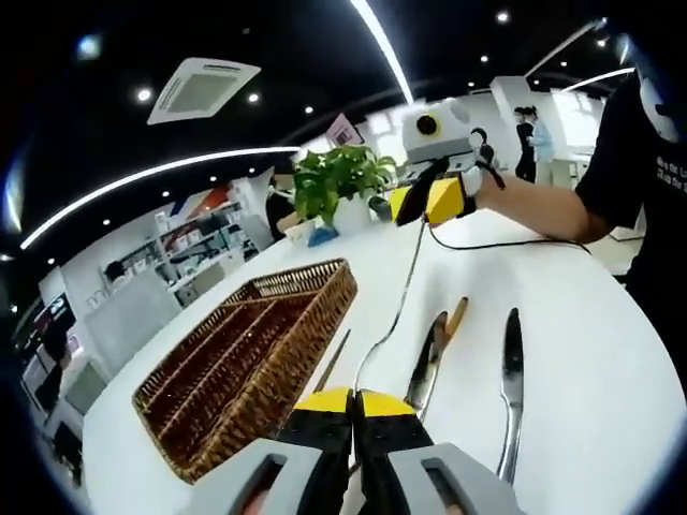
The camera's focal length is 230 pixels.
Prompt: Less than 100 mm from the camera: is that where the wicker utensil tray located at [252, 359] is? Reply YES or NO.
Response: NO

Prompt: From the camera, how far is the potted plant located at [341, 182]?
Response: Roughly 25.2 in.

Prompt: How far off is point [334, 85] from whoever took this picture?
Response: I'd estimate 103.3 in.

